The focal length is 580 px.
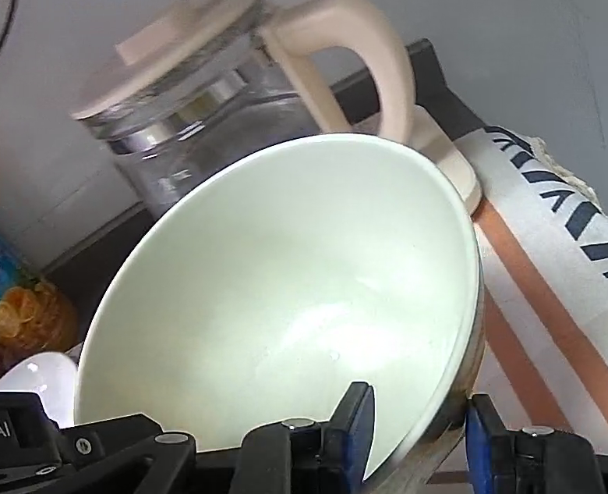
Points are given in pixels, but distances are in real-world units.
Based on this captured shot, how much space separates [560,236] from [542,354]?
0.085 m

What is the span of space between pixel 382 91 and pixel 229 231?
0.561 ft

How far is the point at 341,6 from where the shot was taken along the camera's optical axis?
301mm

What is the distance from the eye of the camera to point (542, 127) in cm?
59.0

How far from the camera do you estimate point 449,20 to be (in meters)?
0.498

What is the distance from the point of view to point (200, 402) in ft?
0.668

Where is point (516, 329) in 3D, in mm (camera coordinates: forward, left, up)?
(303, -117, -46)

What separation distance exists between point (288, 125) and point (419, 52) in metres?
0.220

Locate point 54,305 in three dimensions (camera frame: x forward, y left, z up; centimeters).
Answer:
(51.8, 24.2, -5.3)

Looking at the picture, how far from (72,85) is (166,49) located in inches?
8.23

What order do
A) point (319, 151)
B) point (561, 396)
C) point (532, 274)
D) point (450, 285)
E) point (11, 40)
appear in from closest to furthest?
point (450, 285), point (319, 151), point (561, 396), point (532, 274), point (11, 40)

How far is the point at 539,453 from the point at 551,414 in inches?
7.60

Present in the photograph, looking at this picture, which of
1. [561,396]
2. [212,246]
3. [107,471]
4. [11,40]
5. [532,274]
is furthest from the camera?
[11,40]

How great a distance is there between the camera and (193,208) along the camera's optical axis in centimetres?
20.7

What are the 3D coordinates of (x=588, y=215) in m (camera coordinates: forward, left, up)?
(0.329, -0.175, 0.020)

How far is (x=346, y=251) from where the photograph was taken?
0.200 meters

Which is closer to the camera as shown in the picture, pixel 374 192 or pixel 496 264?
pixel 374 192

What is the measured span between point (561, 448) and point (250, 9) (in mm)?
289

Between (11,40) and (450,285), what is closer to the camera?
(450,285)

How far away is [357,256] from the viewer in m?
0.198

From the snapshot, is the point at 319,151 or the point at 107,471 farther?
the point at 319,151

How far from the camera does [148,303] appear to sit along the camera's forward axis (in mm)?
206

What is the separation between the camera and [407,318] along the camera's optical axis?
18.7 cm
